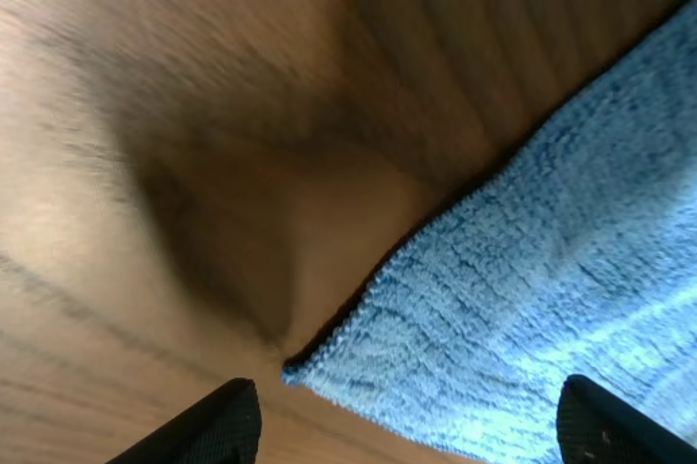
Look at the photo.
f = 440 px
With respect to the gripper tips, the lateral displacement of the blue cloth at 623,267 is 2.8 in right.
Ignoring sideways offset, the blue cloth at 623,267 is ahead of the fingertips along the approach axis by 1.9 in.
